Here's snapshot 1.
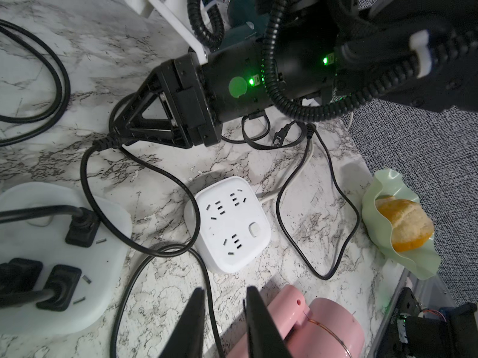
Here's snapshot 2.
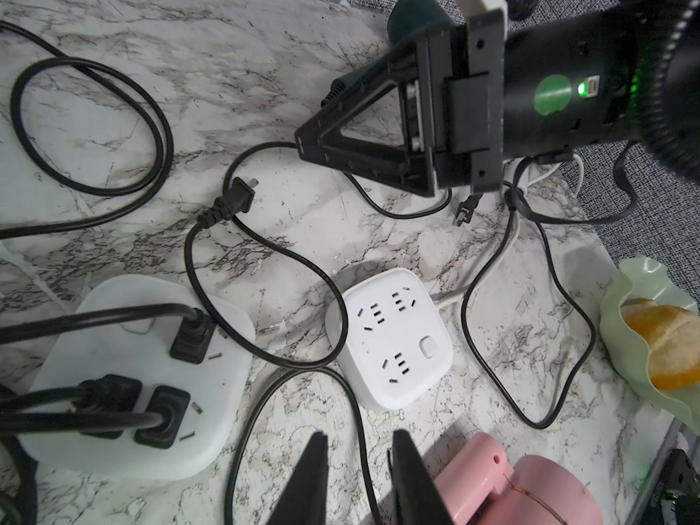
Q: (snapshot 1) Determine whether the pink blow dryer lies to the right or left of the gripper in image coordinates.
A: Right.
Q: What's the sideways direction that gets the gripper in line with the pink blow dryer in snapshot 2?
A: Right.
